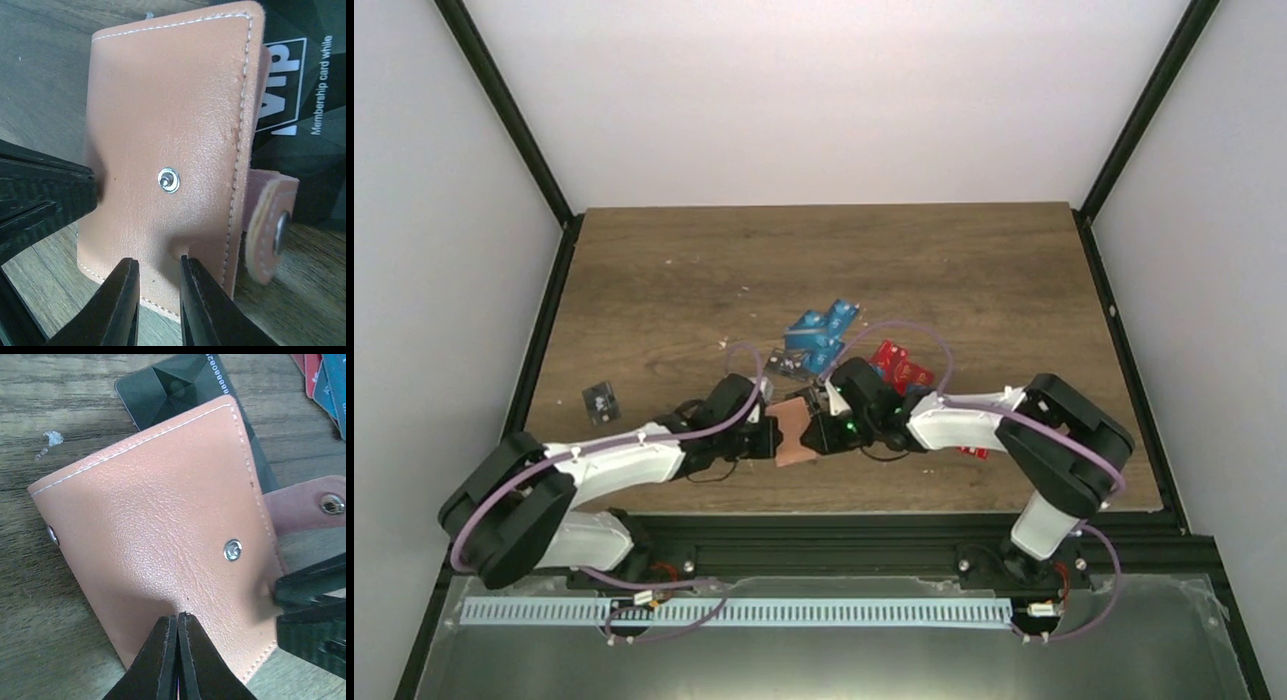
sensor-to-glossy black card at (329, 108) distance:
8.3 cm.
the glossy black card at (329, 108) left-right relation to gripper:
Right.
